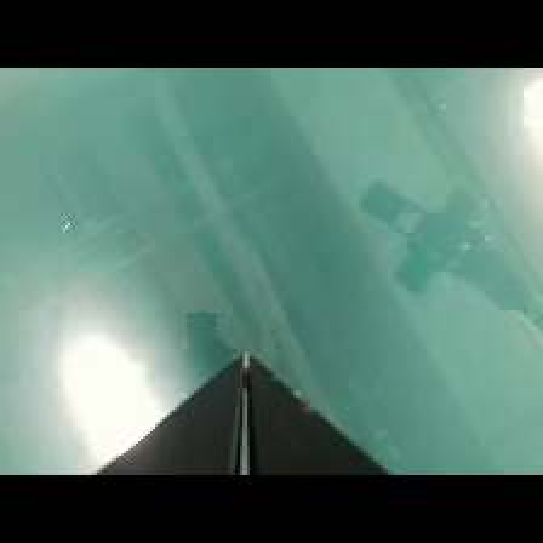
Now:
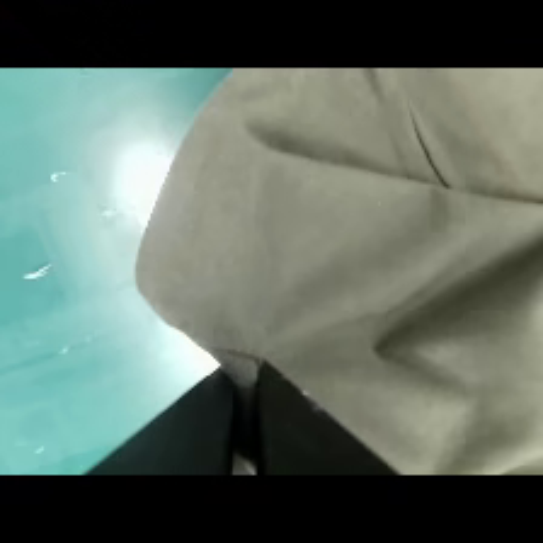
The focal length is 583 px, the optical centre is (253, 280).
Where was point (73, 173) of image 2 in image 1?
out of view
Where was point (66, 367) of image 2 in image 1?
out of view
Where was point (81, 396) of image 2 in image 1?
out of view
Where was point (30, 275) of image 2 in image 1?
out of view
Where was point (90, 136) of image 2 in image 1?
out of view
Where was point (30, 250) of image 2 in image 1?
out of view
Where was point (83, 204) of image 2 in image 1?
out of view
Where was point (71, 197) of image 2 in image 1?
out of view
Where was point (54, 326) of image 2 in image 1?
out of view
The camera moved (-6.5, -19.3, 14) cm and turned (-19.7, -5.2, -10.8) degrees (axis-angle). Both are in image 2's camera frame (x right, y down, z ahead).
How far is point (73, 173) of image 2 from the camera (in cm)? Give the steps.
Match in image 1: out of view, so can't triangulate
Depth ≈ 22.7 cm
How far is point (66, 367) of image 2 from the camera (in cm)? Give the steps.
Match in image 1: out of view, so can't triangulate
Depth ≈ 24.5 cm
